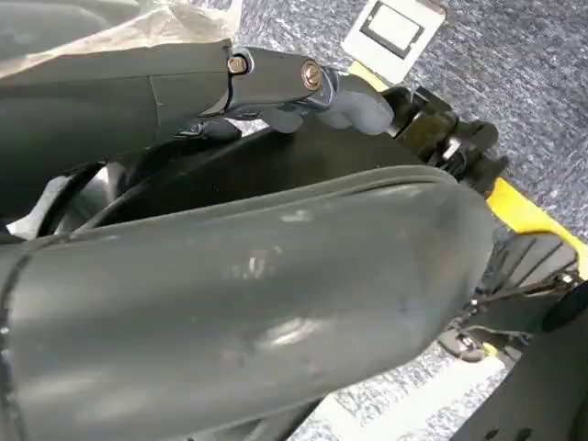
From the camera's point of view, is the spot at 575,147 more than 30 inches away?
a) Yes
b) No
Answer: b)
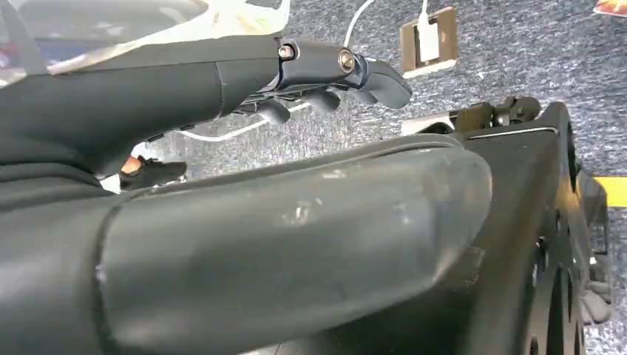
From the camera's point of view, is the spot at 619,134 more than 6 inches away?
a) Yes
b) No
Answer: a)
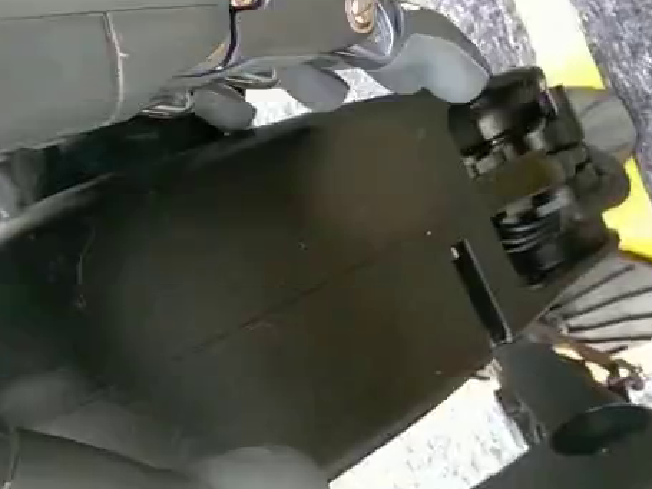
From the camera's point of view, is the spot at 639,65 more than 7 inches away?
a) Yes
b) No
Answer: a)
